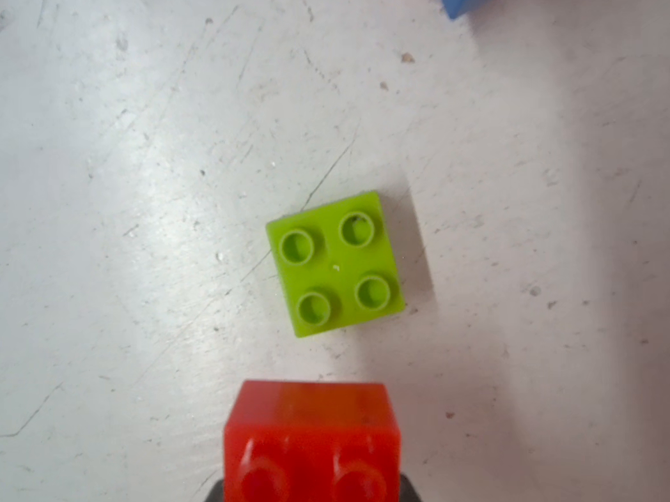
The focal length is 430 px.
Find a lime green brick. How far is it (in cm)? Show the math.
Position in the image: (333, 254)
Endpoints: (320, 207), (353, 324)
Apparent span = sqrt((353 - 320)**2 + (324 - 207)**2) = 122 px
True span ~ 3.4 cm
Distance = focal length * true span / apparent span = 430 * 3.4 / 122 = 12.0 cm
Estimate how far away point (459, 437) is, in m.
0.142
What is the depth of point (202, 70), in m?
0.135
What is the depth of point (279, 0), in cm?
12.9
